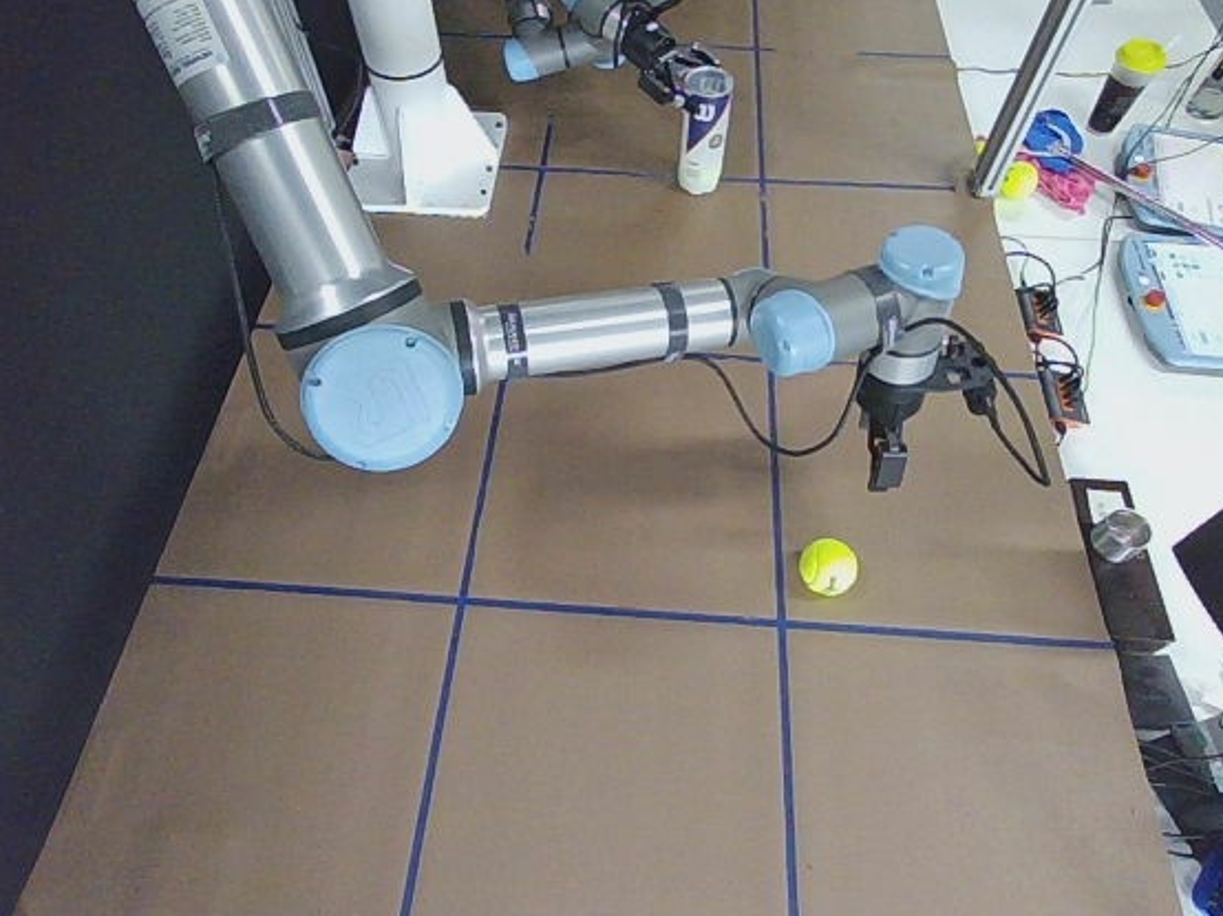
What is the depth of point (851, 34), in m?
1.712
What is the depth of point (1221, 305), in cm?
141.0
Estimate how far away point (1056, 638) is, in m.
0.993
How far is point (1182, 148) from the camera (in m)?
1.721
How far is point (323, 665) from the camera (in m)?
0.976
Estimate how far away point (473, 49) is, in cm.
169.5
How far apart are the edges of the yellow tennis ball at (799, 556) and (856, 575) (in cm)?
6.8
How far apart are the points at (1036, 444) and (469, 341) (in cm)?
83.3
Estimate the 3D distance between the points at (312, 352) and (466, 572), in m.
0.525
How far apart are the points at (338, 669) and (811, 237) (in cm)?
97.5
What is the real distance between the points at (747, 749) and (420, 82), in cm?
106.4
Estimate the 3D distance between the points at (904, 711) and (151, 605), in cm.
92.2
